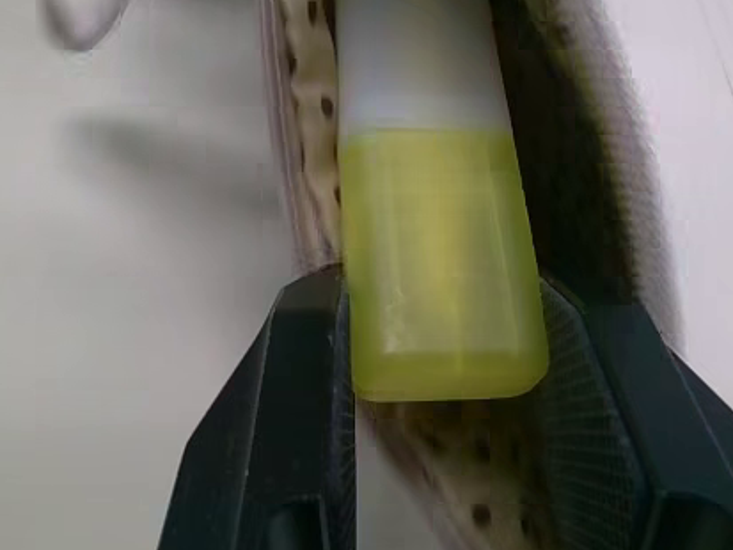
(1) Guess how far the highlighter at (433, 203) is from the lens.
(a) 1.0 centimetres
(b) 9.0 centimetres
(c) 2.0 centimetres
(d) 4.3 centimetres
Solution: b
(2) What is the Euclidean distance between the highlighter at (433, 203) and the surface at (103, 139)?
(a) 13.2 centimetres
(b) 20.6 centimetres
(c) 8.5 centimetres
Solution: c
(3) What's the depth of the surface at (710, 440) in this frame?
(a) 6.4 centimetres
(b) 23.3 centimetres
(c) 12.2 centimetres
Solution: a
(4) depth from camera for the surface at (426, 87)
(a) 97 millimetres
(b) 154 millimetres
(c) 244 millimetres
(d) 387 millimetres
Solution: a
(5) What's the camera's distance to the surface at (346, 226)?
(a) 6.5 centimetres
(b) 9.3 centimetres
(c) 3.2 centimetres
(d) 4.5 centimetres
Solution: b
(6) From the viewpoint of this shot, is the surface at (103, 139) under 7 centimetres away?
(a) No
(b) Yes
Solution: a
